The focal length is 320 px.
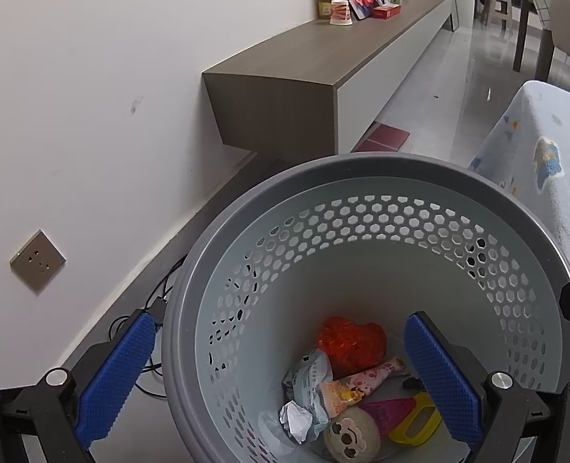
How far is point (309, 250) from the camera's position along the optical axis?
28.4 centimetres

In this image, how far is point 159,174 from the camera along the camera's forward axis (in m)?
0.632

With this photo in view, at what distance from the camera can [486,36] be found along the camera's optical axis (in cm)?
217.8

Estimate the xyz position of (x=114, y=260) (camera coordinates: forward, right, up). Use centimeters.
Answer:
(59.7, -36.2, -6.4)

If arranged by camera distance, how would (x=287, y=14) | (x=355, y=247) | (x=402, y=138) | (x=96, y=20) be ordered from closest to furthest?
1. (x=355, y=247)
2. (x=96, y=20)
3. (x=287, y=14)
4. (x=402, y=138)

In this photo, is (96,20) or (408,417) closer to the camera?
(408,417)

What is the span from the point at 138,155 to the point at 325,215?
0.468 meters

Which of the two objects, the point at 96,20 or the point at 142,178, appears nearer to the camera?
the point at 96,20

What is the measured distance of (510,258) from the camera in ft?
0.648

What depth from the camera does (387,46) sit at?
685mm

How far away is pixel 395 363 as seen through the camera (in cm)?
33.8

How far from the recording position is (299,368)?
35.5cm

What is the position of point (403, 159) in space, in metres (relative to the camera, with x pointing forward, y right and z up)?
(0.231, 0.094, 0.056)

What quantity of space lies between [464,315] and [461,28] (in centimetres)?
336.3

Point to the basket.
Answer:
(188, 292)

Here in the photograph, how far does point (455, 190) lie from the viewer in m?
0.222

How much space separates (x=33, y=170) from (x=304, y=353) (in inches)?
19.77

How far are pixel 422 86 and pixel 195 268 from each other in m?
1.520
